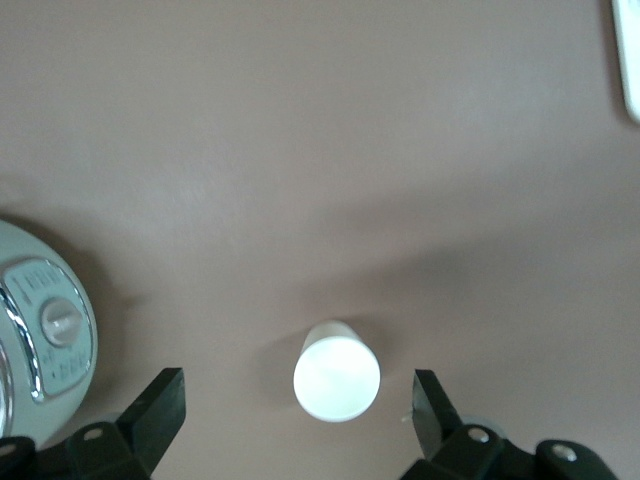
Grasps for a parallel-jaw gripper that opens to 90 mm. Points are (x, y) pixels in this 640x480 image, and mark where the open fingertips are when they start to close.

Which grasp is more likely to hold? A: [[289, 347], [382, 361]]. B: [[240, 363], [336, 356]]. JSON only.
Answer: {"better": "A", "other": "finger_hits_object"}

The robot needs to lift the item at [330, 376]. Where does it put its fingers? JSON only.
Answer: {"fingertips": [[287, 375], [380, 356]]}

